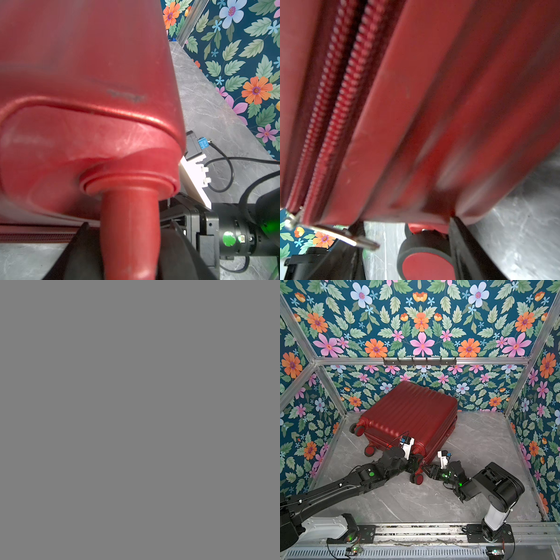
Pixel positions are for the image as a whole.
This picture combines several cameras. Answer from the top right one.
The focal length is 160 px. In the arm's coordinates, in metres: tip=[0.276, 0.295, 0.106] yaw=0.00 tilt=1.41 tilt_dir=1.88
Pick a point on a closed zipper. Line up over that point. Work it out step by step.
Closed zipper: at (337, 97)
Where the gripper would land: (500, 239)
Offset right in the picture: about 0.056 m (measured parallel to the ground, though from here the point appears left of the landing spot)
Offset up in the picture: about 0.015 m
Picture right, in the arm's axes = (cos(yaw), sin(yaw)) = (cos(0.00), sin(0.00)) = (1.000, 0.000)
Picture up, in the arm's axes = (-sin(yaw), cos(yaw)) = (0.000, 1.000)
Move = offset right * picture right + offset up * picture up = 0.056 * (1.000, 0.000) + 0.015 * (0.000, 1.000) = (0.056, 0.015) m
New position = tip + move = (0.276, 0.295) + (0.056, 0.015) = (0.332, 0.310) m
Length of the move = sqrt(0.056^2 + 0.015^2) = 0.058 m
Already lined up (within 0.02 m)? 0.058 >= 0.02, so no
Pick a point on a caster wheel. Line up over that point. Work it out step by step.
Caster wheel: at (425, 264)
Where the gripper would land: (500, 239)
Offset right in the picture: about -0.034 m
Offset up in the picture: about -0.014 m
Picture right, in the arm's axes = (cos(yaw), sin(yaw)) = (cos(0.00), sin(0.00)) = (1.000, 0.000)
Picture up, in the arm's axes = (-sin(yaw), cos(yaw)) = (0.000, 1.000)
Move = offset right * picture right + offset up * picture up = -0.034 * (1.000, 0.000) + (-0.014) * (0.000, 1.000) = (-0.034, -0.014) m
New position = tip + move = (0.276, 0.295) + (-0.034, -0.014) = (0.242, 0.281) m
Length of the move = sqrt((-0.034)^2 + (-0.014)^2) = 0.037 m
Already lined up (within 0.02 m)? 0.037 >= 0.02, so no
